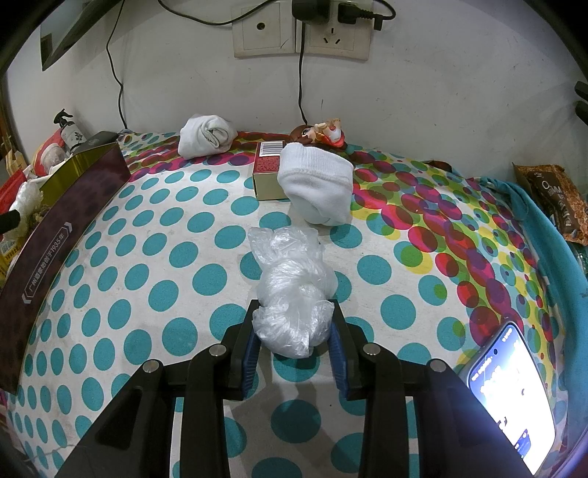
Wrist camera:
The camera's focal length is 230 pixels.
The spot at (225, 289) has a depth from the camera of 5.4 inches.
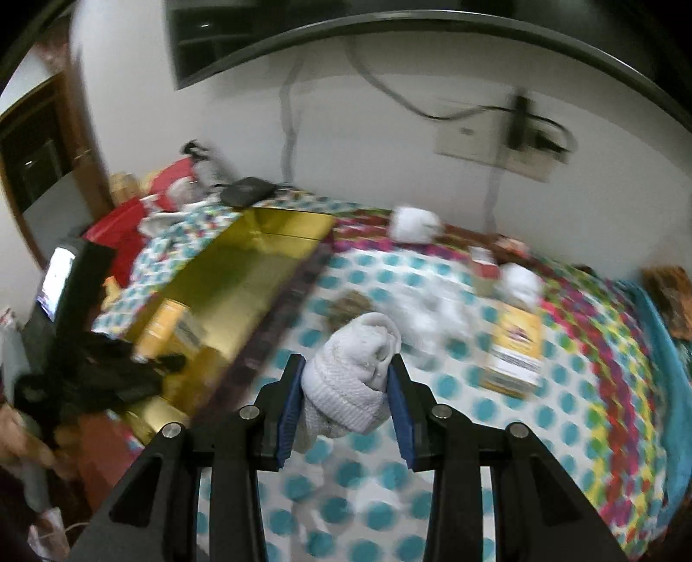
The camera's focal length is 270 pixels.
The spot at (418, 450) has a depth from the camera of 2.4 inches.
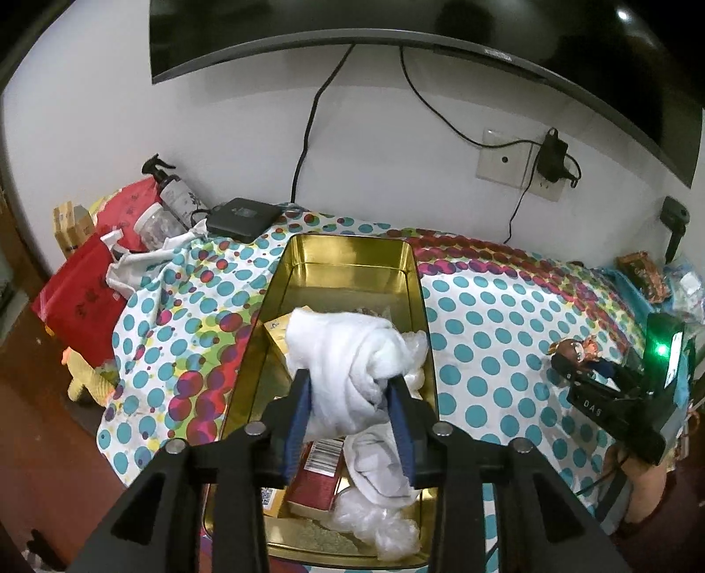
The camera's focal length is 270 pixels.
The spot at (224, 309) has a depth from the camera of 12.3 inches.
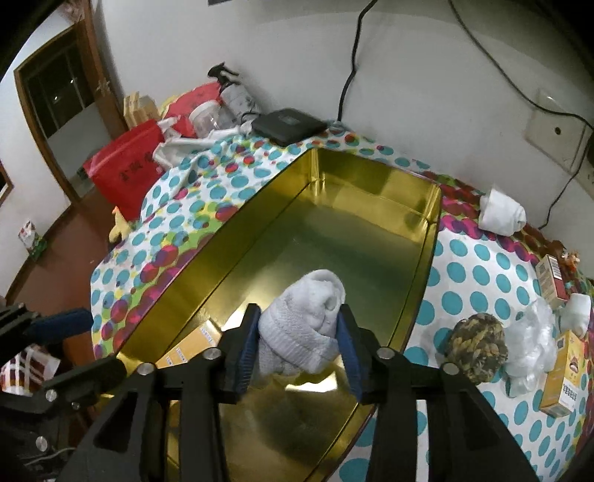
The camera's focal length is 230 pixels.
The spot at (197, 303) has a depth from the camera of 7.3 inches.
